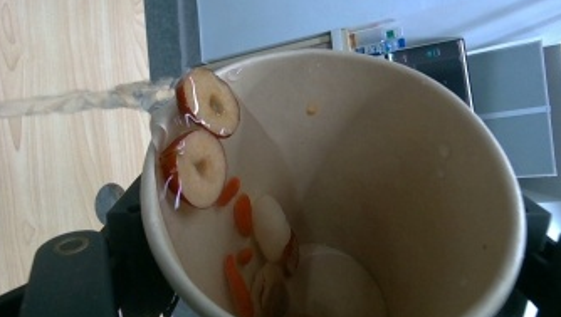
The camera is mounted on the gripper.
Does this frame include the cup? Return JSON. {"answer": true}
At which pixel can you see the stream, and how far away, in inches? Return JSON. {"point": [56, 103], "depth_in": 14.1}
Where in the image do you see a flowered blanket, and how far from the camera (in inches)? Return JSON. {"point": null, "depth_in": null}
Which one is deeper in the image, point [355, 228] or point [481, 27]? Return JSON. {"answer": "point [481, 27]"}
